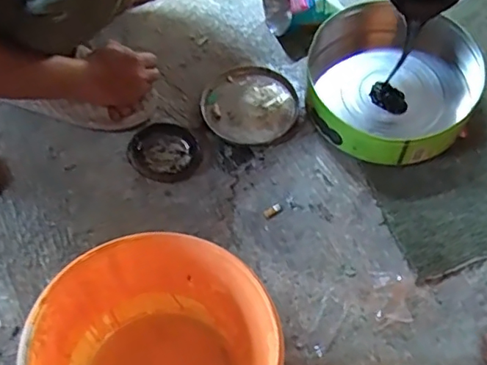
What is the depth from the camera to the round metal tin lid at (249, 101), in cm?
83.8
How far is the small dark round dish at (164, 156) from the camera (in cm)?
78.3
